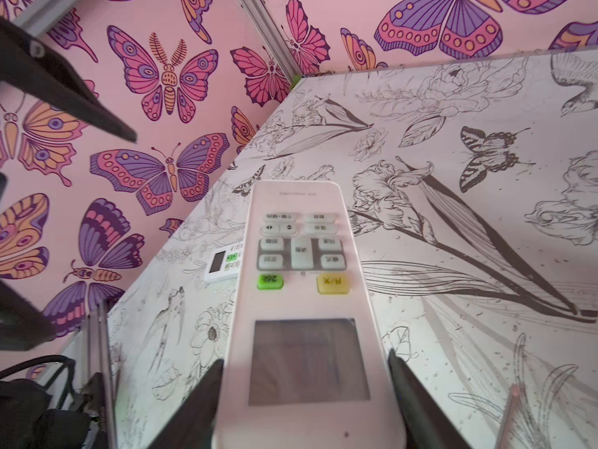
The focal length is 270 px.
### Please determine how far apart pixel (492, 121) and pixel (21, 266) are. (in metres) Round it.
0.85 m

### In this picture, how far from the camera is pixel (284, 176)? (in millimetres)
509 mm

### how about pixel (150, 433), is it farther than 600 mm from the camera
No

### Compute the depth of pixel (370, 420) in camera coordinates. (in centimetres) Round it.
8 cm

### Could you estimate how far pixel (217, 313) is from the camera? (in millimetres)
414 mm

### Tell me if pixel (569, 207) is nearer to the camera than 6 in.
No

